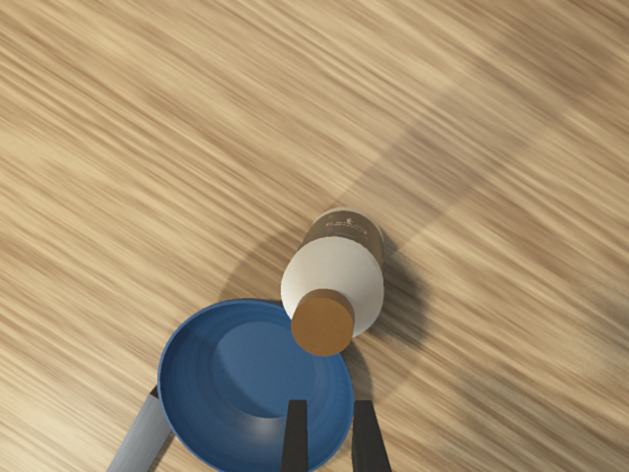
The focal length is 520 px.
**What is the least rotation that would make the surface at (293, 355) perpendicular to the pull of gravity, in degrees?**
0 deg

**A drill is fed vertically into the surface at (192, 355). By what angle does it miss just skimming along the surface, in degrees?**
50 deg

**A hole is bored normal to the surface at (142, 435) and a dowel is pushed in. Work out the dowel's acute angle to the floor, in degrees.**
90 deg

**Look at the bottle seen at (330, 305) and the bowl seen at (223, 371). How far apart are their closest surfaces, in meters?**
0.021 m

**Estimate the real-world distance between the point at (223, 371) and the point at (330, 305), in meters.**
0.217 m

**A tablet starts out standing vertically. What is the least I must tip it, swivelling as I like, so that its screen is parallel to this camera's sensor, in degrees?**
74 deg

